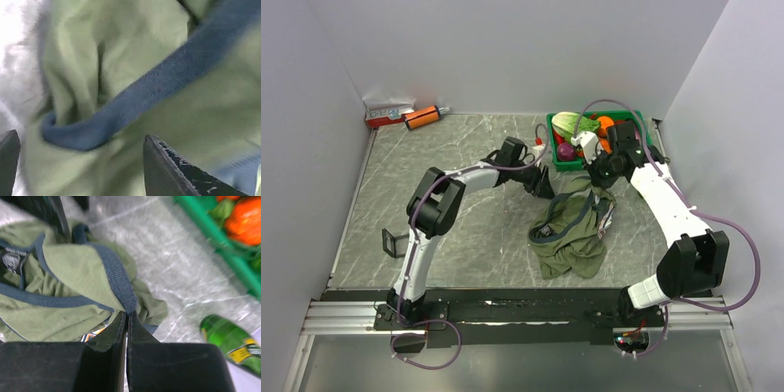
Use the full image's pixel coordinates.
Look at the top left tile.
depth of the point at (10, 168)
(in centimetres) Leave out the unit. 13.2
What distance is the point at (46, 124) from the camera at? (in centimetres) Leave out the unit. 18.6
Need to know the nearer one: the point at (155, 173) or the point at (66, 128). point at (155, 173)
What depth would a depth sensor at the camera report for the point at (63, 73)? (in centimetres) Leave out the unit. 19.5
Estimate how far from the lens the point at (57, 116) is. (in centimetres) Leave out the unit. 19.2
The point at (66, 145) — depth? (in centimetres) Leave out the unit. 18.3
